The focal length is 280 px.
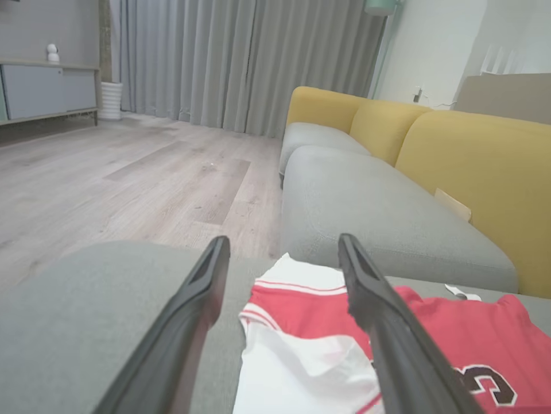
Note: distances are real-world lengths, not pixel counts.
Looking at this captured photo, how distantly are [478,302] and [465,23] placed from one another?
2004 millimetres

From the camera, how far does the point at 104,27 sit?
106.03 inches

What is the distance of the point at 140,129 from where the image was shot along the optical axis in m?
2.809

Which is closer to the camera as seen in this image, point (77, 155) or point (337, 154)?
point (337, 154)

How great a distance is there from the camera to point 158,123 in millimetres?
3268

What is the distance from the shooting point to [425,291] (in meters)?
0.432

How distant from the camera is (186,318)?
0.232 ft

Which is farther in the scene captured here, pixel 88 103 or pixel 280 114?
pixel 280 114

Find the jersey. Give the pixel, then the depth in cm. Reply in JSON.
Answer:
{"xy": [310, 345], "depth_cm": 26.9}

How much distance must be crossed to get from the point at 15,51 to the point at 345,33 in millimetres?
3148

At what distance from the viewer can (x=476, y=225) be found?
2.894 ft

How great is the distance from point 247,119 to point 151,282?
140.19 inches

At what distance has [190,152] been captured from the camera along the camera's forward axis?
2340 millimetres

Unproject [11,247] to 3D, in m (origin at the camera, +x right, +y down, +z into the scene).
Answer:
(-0.872, 0.133, 0.904)

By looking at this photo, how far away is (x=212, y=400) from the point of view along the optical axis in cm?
21.9

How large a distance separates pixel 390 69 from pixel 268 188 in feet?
6.691

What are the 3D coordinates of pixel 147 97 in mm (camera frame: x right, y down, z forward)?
(-1618, -1387, 3608)

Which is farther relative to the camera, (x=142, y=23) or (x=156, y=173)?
(x=142, y=23)
